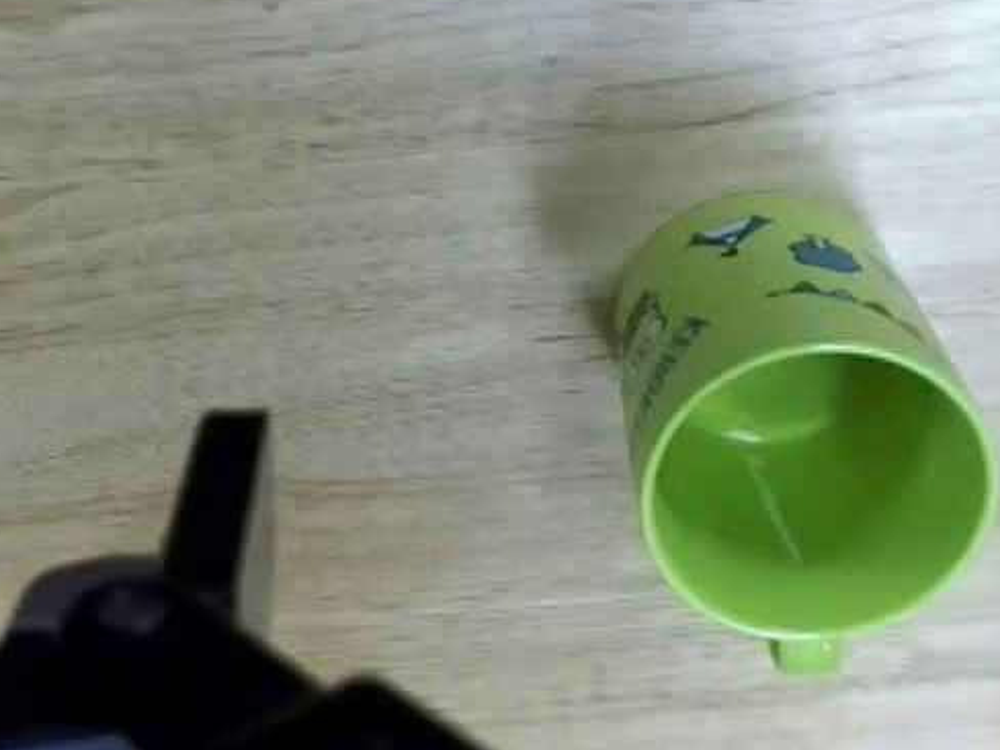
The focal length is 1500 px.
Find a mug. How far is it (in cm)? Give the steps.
Position in the image: (812, 464)
Edge pixels: (662, 224), (896, 619)
Size in pixels = √((896 - 662)² + (619 - 224)²) = 459 px
Physical size ≈ 12.2 cm
Distance = focal length × physical size / size in pixels = 1500 × 12.2 / 459 = 39.9 cm
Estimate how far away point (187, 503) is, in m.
0.137
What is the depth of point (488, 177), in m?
0.431
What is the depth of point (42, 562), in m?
0.498
